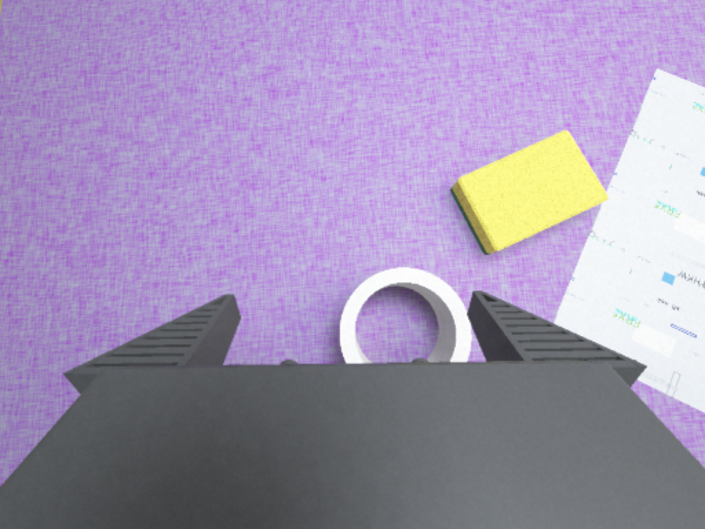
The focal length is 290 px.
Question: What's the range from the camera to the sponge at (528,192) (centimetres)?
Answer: 24.9 centimetres

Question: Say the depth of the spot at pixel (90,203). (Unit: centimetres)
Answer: 28.2 centimetres

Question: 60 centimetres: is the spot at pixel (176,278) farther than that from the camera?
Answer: nope

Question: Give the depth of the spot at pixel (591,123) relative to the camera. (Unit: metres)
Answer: 0.283 metres

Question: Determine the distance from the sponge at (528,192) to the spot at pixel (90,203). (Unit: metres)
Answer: 0.413 metres

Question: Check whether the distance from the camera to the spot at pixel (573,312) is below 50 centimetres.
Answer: yep

